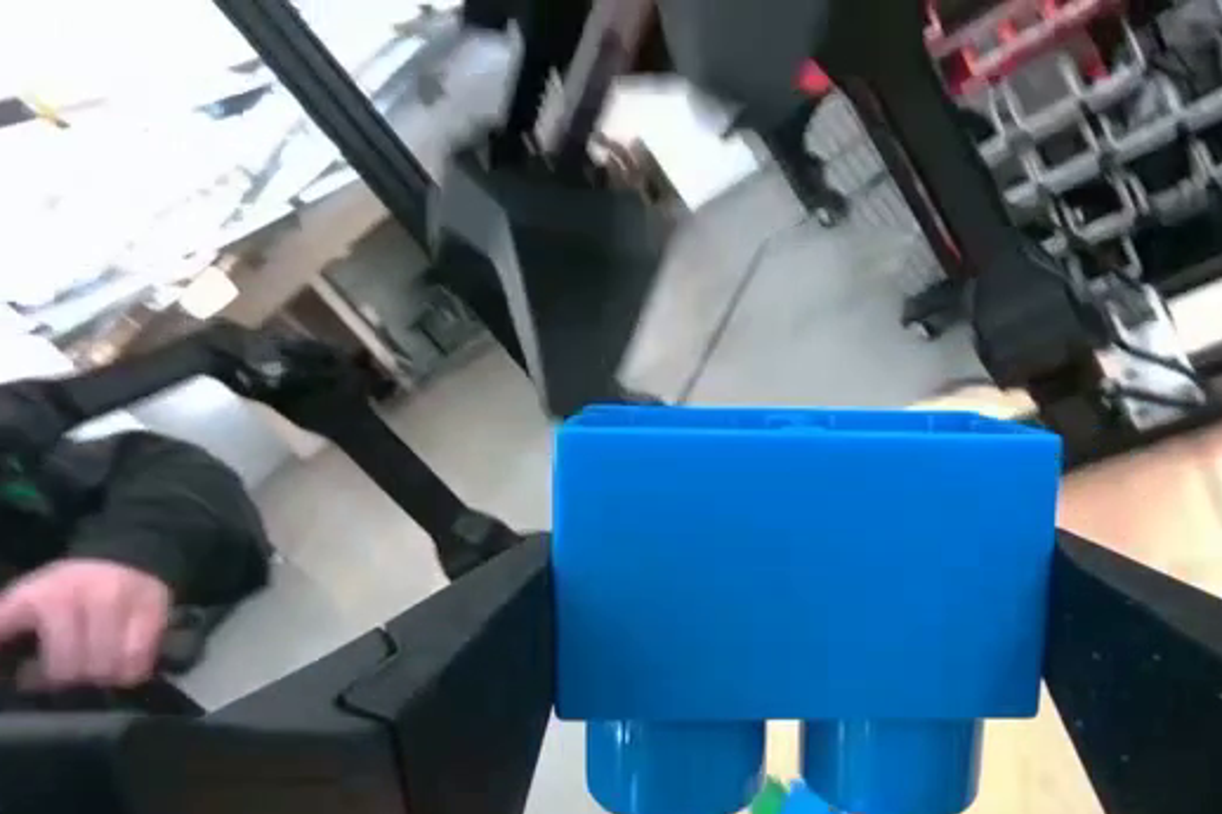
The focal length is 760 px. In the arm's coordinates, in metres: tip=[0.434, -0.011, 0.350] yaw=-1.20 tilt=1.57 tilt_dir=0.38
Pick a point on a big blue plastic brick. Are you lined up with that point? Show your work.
Big blue plastic brick: pixel (803, 579)
Going straight down, the gripper lands at: (791, 557)
Offset right in the picture ≈ 0.003 m
Offset up in the picture ≈ -0.014 m
Picture right, in the arm's axes = (cos(yaw), sin(yaw)) = (cos(-1.20), sin(-1.20)) = (0.362, -0.932)
Picture up, in the arm's axes = (-sin(yaw), cos(yaw)) = (0.932, 0.362)
Move = offset right * picture right + offset up * picture up = 0.003 * (0.362, -0.932) + (-0.014) * (0.932, 0.362) = (-0.012, -0.008) m
Target = tip + move = (0.434, -0.011) + (-0.012, -0.008) = (0.422, -0.019) m
Length of the move = sqrt((-0.012)^2 + (-0.008)^2) = 0.014 m
Lined up (within 0.02 m)? 0.014 < 0.02, so yes
